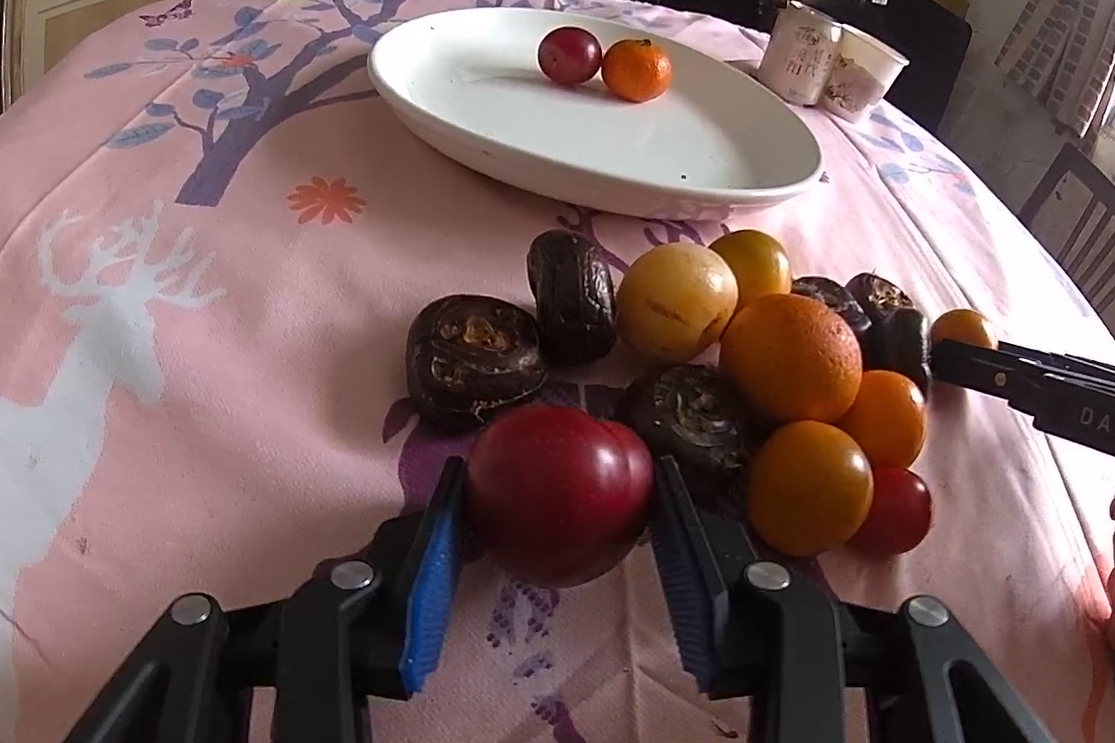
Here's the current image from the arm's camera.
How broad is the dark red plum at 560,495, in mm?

About 36mm, judging by the image.

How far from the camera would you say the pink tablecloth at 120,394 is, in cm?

12.9cm or so.

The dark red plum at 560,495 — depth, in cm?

Its depth is about 9.7cm.

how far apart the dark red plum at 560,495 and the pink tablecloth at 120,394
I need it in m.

Around 0.140m.

